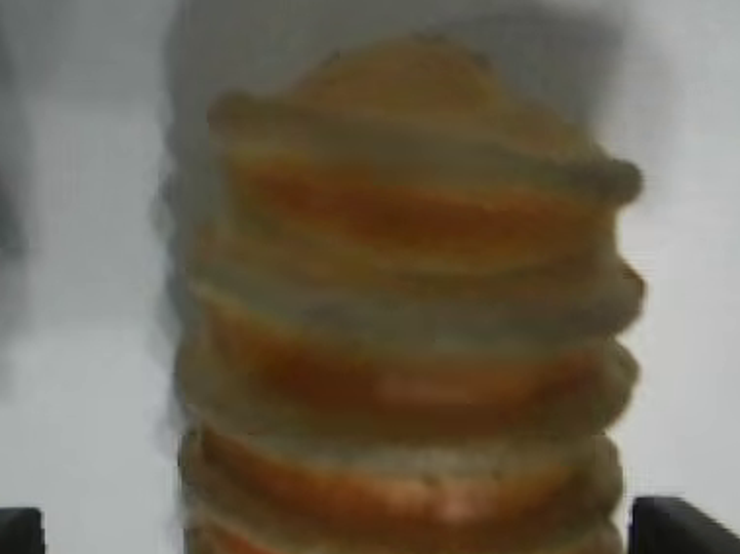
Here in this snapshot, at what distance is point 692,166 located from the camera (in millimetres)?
140

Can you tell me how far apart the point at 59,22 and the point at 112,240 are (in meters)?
0.031

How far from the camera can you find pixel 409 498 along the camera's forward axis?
10.0 cm

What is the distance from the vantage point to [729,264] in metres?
0.148

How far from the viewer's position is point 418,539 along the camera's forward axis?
0.330 feet

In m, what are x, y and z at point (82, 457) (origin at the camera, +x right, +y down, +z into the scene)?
(-0.045, 0.029, 0.156)

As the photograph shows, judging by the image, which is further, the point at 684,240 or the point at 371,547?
the point at 684,240

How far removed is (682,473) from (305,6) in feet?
0.313

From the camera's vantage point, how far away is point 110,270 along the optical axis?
0.142m

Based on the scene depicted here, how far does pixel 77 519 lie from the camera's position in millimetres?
161

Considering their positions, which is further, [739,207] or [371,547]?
[739,207]

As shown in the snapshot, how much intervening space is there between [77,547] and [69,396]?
3.0 centimetres

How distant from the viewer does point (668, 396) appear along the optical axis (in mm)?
157

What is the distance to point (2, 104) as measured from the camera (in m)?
0.129

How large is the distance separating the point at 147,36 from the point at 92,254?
0.033 m

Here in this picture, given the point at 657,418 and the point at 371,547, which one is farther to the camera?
the point at 657,418

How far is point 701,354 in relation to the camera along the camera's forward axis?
0.154m

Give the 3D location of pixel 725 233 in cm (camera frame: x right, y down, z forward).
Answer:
(5.0, -0.6, 14.6)

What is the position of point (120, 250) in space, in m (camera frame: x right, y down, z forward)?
(-0.035, -0.004, 0.140)
